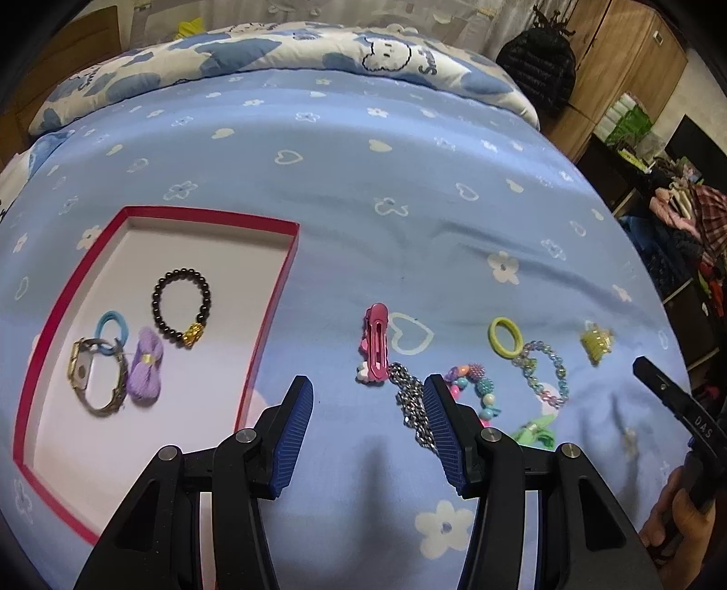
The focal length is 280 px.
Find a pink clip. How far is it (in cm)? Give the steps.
Position in the image: (377, 314)
Endpoints: (374, 304), (374, 380)
Span in pixels = 380 - 304 = 76 px
Actual span ≈ 5.7 cm
Distance = focal length · actual span / span in pixels = 280 · 5.7 / 76 = 21.0 cm
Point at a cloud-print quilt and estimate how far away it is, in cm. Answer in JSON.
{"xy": [463, 78], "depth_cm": 66.2}
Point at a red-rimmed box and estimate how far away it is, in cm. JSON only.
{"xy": [140, 242], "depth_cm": 20.9}
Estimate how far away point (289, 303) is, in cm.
21.1
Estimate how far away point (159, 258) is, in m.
0.206
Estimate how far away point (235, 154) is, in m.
0.301
